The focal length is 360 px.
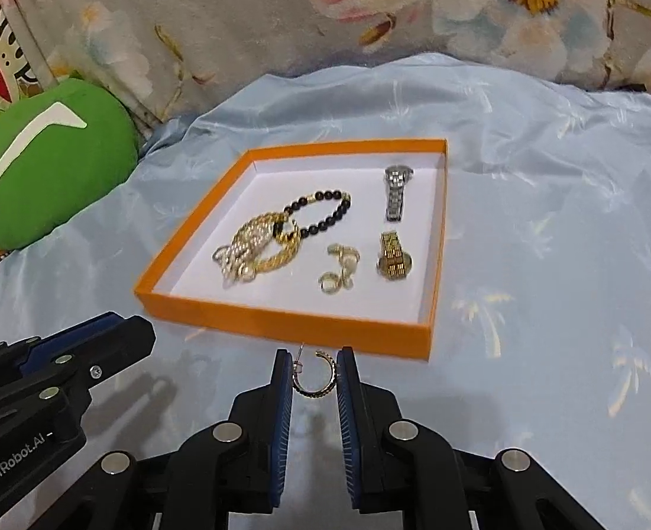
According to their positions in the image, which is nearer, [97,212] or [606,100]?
[606,100]

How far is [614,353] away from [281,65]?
0.480m

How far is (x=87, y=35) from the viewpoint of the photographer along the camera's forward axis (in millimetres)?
399

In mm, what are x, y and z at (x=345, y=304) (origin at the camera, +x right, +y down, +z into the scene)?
(12, 25, 233)

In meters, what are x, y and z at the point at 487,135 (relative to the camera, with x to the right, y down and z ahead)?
(0.152, -0.121, 0.304)

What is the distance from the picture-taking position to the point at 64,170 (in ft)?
1.446

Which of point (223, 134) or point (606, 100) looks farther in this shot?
point (223, 134)

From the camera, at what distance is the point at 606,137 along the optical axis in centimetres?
26.3

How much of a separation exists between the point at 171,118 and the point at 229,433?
22.94 inches

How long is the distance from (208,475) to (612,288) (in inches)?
9.69

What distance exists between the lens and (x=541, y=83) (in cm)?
30.1

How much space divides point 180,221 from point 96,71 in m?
0.399

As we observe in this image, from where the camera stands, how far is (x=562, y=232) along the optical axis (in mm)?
228

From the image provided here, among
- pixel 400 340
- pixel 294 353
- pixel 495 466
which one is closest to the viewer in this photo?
pixel 495 466

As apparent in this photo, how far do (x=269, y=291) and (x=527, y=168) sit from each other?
24.5cm

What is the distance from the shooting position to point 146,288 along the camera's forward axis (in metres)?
0.250

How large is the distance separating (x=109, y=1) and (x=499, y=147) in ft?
1.794

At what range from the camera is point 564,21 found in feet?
0.911

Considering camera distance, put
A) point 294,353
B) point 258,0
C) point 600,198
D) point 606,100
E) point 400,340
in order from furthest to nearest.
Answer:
point 258,0
point 606,100
point 600,198
point 294,353
point 400,340

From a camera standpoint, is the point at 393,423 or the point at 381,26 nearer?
the point at 393,423

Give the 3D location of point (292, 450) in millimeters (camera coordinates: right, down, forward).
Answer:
(-16, 93, 166)

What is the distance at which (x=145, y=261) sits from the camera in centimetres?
31.5

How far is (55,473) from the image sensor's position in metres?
0.165
